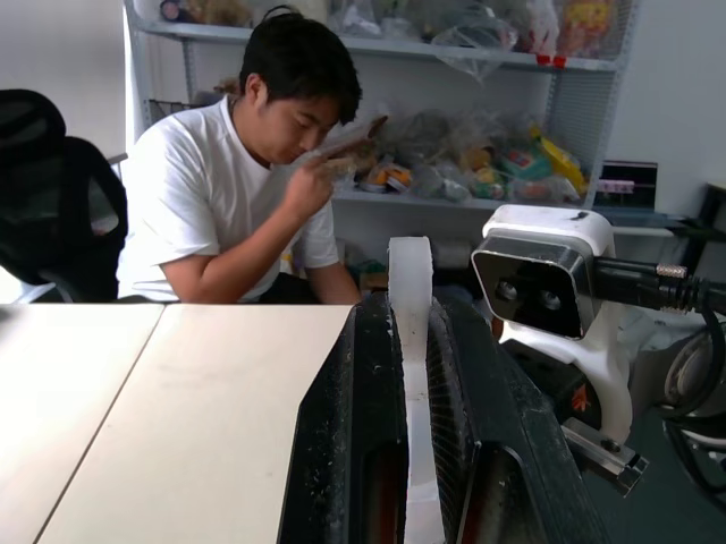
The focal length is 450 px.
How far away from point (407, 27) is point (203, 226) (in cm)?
96.1

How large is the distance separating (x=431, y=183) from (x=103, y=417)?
1.273 m

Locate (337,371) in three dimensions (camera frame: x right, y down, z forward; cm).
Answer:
(-0.4, 1.5, 7.1)

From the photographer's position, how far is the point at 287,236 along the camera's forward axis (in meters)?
0.795

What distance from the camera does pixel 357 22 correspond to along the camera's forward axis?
132.0 cm

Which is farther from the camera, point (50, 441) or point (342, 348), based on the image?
point (50, 441)

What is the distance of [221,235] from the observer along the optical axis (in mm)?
846

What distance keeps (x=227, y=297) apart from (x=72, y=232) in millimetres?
441

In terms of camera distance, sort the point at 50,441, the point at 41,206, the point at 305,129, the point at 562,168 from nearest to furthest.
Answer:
the point at 50,441
the point at 305,129
the point at 41,206
the point at 562,168

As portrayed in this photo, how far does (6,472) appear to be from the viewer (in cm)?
34.0

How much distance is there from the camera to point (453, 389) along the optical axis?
0.067 m

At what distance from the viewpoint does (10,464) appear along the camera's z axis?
0.347 metres

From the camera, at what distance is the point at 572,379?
0.166 meters

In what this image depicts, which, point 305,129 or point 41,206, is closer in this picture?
point 305,129

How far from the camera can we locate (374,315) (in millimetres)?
84

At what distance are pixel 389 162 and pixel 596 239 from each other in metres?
1.442

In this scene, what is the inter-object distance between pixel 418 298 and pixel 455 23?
1501 mm

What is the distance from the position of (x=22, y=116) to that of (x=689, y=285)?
118.0cm

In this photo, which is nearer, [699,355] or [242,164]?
[699,355]

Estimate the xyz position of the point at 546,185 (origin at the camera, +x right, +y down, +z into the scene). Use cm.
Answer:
(62.9, -31.6, 153.3)

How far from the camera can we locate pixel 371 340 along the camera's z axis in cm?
7.6

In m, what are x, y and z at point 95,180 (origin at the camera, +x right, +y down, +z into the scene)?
(-0.618, -0.222, 1.016)

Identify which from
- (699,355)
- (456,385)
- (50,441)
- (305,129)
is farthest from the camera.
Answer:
(305,129)
